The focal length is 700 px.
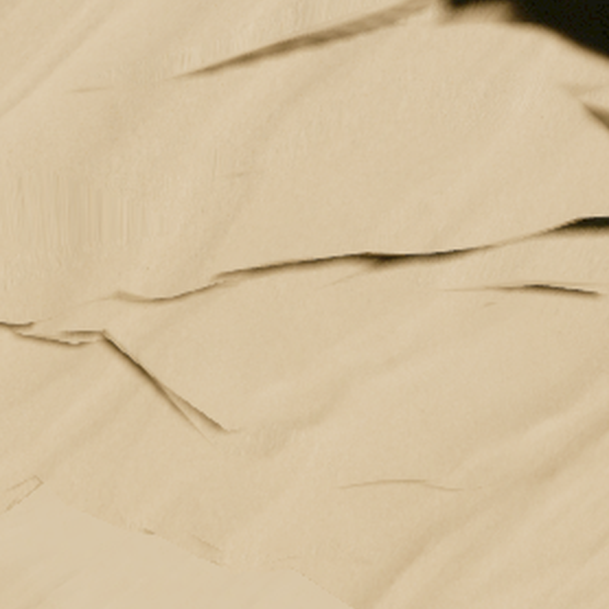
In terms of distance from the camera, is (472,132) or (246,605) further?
(246,605)

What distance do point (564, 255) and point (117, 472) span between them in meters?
4.88

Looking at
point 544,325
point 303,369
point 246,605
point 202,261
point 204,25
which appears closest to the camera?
point 204,25

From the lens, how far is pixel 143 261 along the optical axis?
254 inches

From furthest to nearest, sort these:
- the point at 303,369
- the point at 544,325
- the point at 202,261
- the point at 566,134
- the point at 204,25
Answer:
the point at 544,325
the point at 303,369
the point at 202,261
the point at 566,134
the point at 204,25

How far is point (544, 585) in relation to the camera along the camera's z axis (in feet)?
24.3

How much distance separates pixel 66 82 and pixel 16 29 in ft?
2.95

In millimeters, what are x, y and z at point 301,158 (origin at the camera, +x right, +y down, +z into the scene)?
(-9, -1297, 6039)

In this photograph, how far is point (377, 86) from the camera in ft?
19.0

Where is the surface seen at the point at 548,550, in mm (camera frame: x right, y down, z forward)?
(2593, 2545, 7453)

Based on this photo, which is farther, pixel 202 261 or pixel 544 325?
pixel 544 325

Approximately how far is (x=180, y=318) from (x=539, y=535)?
14.3 ft

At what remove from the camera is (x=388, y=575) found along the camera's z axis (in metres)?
7.15

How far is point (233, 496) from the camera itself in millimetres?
6729

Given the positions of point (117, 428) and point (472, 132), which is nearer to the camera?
point (472, 132)

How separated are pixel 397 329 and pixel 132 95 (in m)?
3.31

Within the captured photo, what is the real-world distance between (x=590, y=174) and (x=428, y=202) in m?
1.44

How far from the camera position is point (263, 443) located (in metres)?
6.73

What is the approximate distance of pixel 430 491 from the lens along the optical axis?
720 cm

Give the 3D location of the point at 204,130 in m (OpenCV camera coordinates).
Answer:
(-0.81, -1.48, 5.82)

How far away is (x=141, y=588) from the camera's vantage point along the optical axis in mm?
20307

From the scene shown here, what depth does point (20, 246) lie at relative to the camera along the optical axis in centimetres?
643

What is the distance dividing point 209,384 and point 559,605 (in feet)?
14.2
